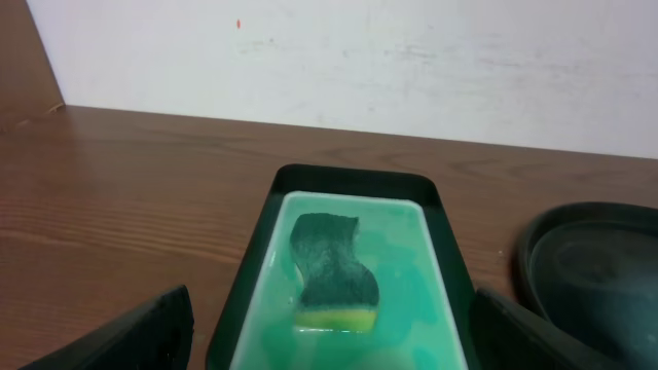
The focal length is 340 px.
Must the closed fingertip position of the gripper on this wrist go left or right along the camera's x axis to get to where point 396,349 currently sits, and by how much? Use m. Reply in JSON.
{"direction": "right", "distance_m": 0.050}

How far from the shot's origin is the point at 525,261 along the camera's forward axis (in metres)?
0.330

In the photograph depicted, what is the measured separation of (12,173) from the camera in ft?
1.399

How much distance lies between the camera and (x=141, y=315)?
73 millimetres

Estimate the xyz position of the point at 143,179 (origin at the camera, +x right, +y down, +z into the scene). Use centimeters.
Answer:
(-24.6, -0.8, 43.4)

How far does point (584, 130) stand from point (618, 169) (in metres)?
0.083

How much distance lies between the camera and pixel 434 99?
0.566m

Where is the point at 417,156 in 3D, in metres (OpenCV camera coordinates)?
(0.139, -0.047, 0.540)

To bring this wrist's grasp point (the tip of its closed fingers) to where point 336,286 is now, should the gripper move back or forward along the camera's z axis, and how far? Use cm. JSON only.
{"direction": "forward", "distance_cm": 16.9}

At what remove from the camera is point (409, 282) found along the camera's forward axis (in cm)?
31.0

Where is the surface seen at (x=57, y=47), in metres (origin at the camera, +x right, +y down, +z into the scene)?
(-0.475, -0.239, 0.572)

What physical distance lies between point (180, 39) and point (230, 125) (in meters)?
0.159

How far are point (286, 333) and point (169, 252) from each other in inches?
5.97

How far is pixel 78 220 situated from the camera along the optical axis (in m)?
0.358

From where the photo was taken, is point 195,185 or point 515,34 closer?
point 195,185

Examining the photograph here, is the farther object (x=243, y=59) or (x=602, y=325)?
(x=243, y=59)

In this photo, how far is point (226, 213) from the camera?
1.264 feet

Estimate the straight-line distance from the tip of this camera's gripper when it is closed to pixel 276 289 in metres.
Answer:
0.210

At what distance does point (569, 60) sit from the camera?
0.519 meters

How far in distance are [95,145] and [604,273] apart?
0.677 metres

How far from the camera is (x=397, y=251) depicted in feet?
1.128

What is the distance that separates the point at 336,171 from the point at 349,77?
0.224m

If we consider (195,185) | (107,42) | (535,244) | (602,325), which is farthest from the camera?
(107,42)

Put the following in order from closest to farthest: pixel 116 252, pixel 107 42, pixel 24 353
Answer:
pixel 24 353 → pixel 116 252 → pixel 107 42

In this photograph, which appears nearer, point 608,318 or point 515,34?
point 608,318

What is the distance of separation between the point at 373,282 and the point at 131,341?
0.743 ft

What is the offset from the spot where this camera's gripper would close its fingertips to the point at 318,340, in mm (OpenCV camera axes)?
(-9, 85, 159)
